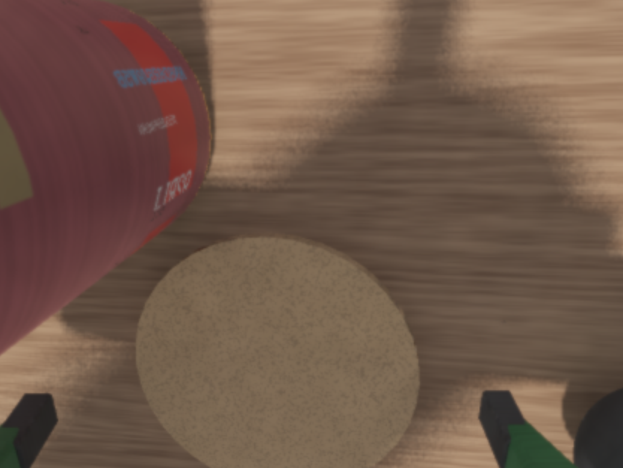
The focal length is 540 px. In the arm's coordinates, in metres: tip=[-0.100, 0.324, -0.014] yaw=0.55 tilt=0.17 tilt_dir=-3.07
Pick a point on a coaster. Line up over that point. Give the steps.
Coaster: pixel (278, 361)
Spot straight below the gripper: (289, 347)
Error right in the picture: about -0.004 m
Error up in the picture: about -0.006 m
Picture right, in the arm's axes = (cos(yaw), sin(yaw)) = (cos(0.55), sin(0.55)) = (0.853, 0.523)
Picture up, in the arm's axes = (-sin(yaw), cos(yaw)) = (-0.523, 0.853)
Move = error right * picture right + error up * picture up = -0.004 * (0.853, 0.523) + (-0.006) * (-0.523, 0.853) = (0.000, -0.007) m
New position = tip + move = (-0.100, 0.324) + (0.000, -0.007) = (-0.100, 0.317) m
Length of the move = sqrt(0.000^2 + (-0.007)^2) = 0.007 m
Lined up already (within 0.02 m)? 0.007 < 0.02, so yes
